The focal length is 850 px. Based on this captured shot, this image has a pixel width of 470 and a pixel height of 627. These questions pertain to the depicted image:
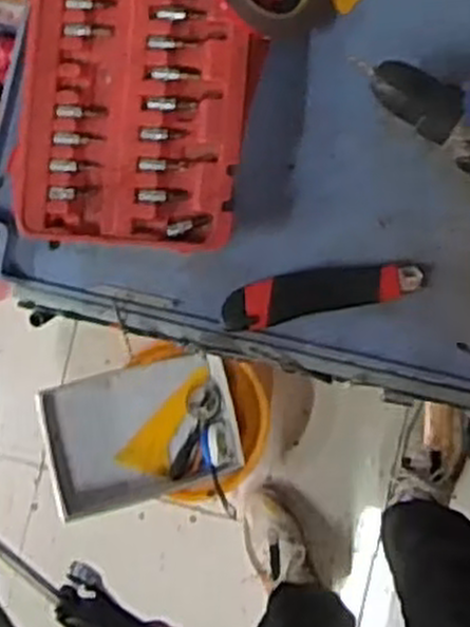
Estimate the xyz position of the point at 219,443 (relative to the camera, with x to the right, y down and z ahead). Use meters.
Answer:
(-0.026, 0.222, 1.499)

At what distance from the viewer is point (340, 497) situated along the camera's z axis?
156.6 cm

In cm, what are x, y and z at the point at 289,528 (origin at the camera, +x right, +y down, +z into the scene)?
(10.1, 38.6, 159.2)

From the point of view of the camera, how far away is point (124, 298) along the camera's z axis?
28.03 inches

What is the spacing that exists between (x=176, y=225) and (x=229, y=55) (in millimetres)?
141

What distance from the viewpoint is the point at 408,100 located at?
24.72 inches

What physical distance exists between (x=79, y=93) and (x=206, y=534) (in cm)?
113.9

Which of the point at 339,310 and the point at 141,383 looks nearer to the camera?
the point at 339,310

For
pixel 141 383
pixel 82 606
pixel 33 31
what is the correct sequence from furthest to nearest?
pixel 141 383
pixel 33 31
pixel 82 606

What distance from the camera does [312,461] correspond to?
157.1 centimetres

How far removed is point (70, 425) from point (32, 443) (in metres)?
0.236

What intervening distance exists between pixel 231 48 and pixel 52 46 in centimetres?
14.6

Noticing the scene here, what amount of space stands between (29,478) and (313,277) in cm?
113.3

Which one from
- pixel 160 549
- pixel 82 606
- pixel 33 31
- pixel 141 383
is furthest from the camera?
pixel 160 549

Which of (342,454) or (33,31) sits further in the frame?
(342,454)

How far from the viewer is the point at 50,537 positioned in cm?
167.0

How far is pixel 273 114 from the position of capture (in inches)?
27.54

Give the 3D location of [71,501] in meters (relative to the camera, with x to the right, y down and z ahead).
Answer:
(-0.269, 0.307, 1.459)

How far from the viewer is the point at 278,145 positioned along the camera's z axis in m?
0.702

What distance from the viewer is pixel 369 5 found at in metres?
0.683

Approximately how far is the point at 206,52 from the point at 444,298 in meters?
0.274

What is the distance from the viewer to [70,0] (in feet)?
2.178

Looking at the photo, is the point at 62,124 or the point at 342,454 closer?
the point at 62,124
